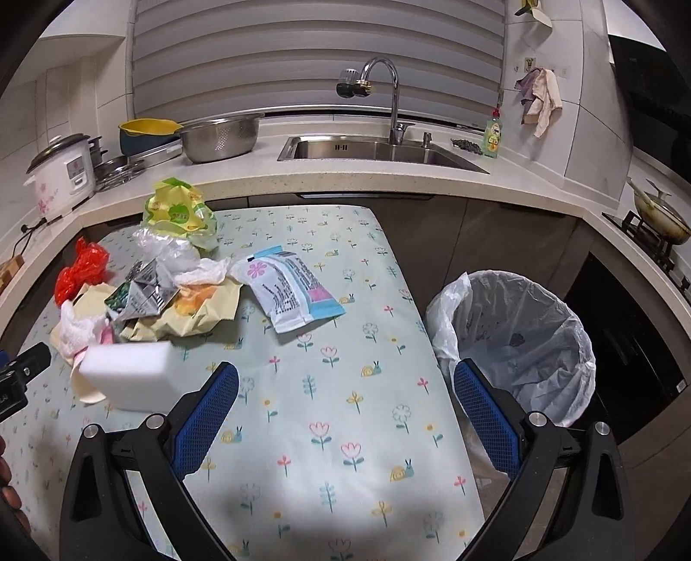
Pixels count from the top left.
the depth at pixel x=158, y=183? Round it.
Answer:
0.32 m.
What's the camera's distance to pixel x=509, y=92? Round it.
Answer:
0.80 m.
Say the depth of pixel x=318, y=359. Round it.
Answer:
0.24 m.
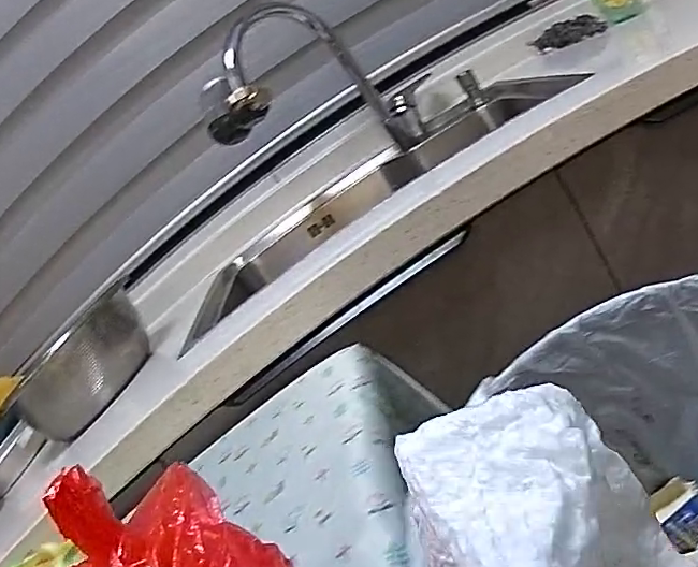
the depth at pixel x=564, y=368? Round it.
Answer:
0.38 m.
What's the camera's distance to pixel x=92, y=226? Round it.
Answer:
1.22 m.
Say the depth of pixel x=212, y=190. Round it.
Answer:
1.22 m.
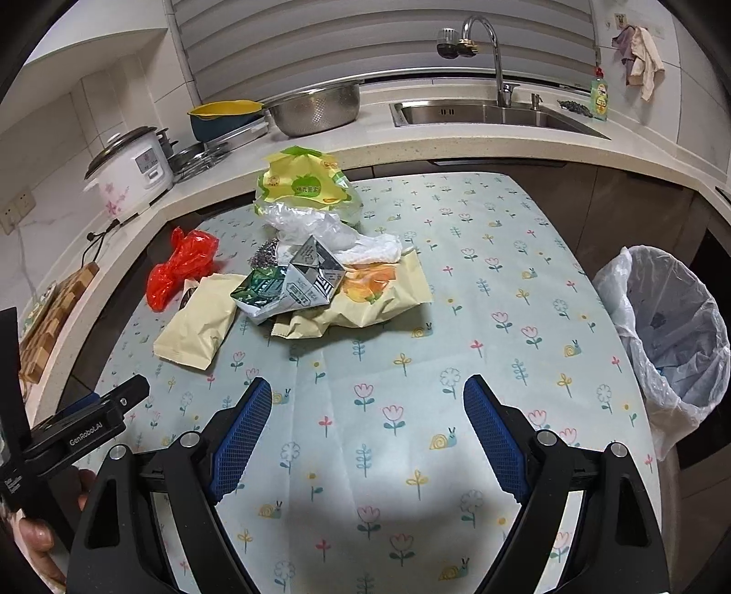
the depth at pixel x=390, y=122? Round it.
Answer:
0.55 m.
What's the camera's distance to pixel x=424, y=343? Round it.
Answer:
0.24 m.
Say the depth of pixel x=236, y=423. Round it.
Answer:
0.08 m.
